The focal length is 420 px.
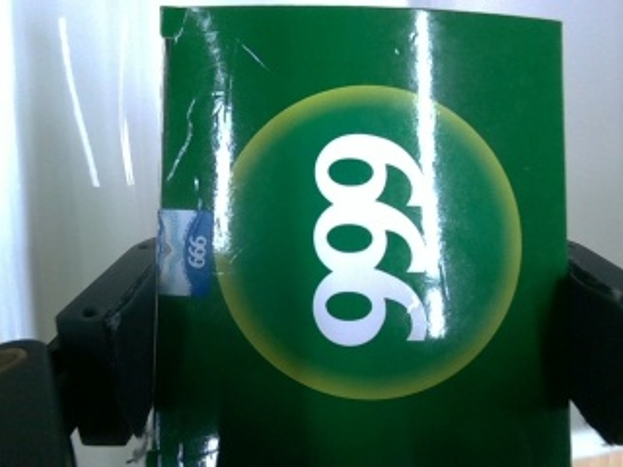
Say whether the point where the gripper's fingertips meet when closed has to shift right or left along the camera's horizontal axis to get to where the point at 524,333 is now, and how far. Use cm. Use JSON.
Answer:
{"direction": "right", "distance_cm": 3.0}

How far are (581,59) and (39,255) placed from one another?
32.5 cm

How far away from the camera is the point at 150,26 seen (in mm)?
215

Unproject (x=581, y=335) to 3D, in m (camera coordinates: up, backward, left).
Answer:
(-0.019, -0.076, -0.049)

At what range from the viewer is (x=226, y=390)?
76mm

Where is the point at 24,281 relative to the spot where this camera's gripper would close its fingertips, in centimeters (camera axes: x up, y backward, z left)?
(-1.7, -9.5, 15.0)

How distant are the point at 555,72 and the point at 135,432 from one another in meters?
0.10

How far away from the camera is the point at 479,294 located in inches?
3.07

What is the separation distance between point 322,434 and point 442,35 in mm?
77

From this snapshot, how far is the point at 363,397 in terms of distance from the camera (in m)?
0.08

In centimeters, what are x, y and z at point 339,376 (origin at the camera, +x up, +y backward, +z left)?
(-2.6, -7.6, -0.5)

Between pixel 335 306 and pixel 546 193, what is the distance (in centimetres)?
4.5

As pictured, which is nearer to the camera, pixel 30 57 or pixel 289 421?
pixel 289 421

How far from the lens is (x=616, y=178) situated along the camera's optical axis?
0.853ft

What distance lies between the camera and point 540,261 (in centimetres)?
7.9

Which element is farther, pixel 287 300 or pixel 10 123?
pixel 10 123

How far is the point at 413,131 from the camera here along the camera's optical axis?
0.256ft

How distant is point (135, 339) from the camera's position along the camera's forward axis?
0.233 ft

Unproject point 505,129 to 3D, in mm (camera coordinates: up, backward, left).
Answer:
(20, -79, -36)

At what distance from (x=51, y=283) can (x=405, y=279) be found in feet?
0.65

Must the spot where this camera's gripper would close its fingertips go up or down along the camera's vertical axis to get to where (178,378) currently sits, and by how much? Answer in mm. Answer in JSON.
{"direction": "down", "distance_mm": 20}

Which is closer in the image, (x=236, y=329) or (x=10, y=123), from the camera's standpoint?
(x=236, y=329)

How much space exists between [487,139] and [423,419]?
0.174 feet

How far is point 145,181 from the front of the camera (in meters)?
0.22

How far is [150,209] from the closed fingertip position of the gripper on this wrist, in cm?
14.0
